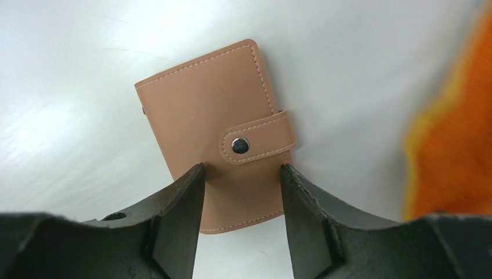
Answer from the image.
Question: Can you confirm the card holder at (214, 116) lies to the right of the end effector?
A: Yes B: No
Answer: B

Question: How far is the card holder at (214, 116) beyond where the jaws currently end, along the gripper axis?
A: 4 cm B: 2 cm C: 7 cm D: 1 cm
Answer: B

